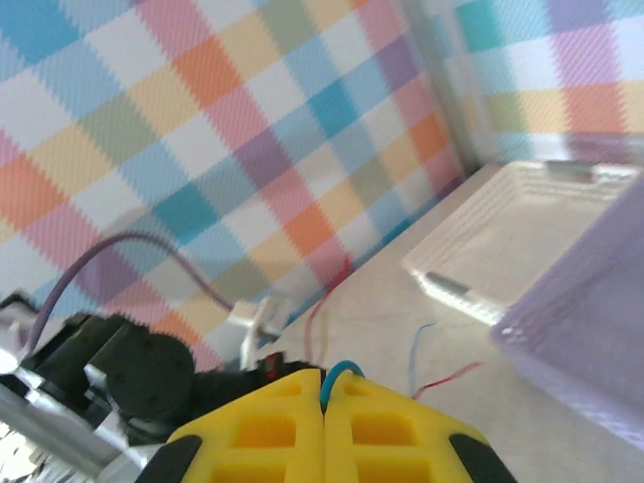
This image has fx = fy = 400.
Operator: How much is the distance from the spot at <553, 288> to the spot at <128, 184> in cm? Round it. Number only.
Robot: 65
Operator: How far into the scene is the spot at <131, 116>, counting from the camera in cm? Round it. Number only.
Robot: 63
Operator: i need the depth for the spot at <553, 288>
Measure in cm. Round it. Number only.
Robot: 48
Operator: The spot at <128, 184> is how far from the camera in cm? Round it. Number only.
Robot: 66
